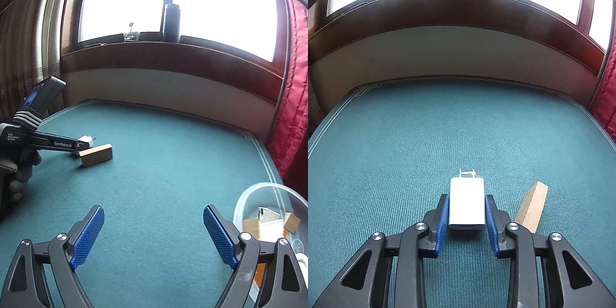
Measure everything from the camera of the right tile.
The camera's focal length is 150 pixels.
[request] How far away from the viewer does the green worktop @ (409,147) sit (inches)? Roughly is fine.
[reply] 7
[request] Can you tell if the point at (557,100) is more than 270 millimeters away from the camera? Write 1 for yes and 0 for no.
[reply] 1
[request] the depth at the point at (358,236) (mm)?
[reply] 97
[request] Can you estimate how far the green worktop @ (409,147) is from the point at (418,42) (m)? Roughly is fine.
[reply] 0.31
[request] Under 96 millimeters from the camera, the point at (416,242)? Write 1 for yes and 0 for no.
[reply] 1
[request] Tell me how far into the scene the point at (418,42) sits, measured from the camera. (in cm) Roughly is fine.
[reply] 29
